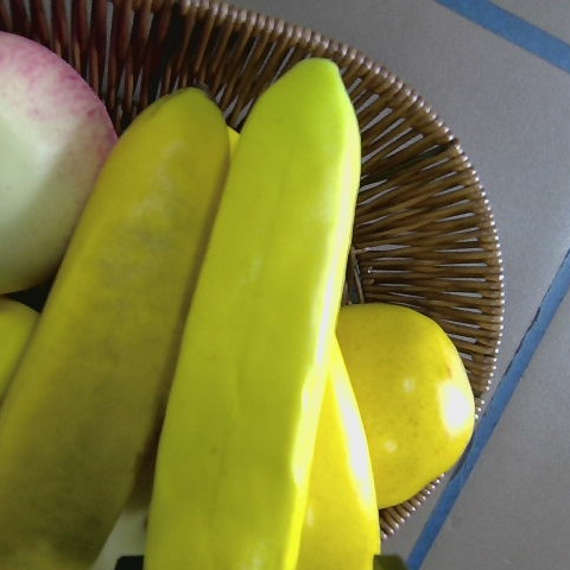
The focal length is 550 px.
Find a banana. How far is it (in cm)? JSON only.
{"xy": [235, 448], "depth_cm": 11.0}
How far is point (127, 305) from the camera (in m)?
0.133
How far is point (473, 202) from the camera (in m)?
0.203
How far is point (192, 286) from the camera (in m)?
0.137
